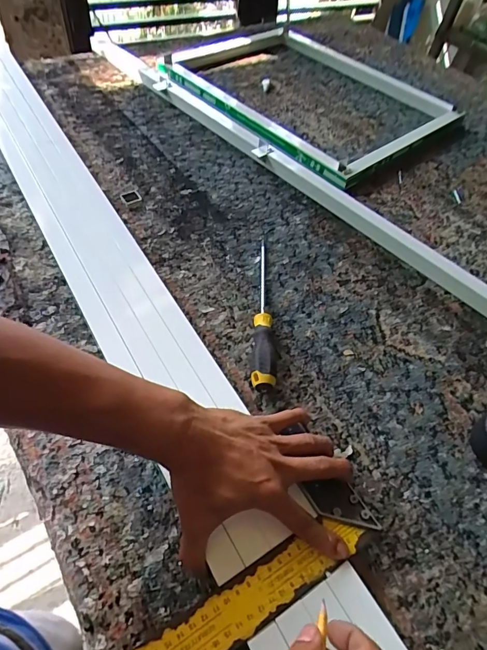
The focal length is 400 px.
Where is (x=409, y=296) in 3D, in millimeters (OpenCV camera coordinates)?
(231, -40, 562)

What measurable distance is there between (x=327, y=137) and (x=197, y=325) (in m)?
0.530

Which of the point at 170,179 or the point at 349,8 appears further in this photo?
the point at 349,8

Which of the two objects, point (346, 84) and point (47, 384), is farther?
point (346, 84)

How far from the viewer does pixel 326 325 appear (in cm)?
51.9

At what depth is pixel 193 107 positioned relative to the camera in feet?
2.652

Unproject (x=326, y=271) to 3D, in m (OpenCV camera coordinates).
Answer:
(0.119, -0.077, 0.580)

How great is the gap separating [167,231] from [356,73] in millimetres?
748

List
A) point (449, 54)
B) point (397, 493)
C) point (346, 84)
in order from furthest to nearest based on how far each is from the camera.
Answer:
point (449, 54) → point (346, 84) → point (397, 493)

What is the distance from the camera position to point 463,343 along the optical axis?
1.699 ft

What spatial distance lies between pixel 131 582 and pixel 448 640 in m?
0.263

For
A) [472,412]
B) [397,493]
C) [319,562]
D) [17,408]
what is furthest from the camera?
[472,412]

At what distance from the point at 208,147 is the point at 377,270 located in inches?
15.40

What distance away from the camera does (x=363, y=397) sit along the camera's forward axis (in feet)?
1.508

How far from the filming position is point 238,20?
186.2cm

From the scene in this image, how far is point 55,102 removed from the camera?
2.629 feet

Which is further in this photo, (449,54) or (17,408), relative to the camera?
(449,54)

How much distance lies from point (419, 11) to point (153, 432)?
279.0cm

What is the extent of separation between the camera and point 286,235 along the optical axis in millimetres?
617

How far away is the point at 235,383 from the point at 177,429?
6.15 inches

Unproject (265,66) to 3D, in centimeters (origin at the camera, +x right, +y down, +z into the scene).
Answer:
(5.4, -63.4, 99.0)

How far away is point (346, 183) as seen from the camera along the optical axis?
69.0 centimetres

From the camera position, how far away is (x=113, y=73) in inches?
35.29
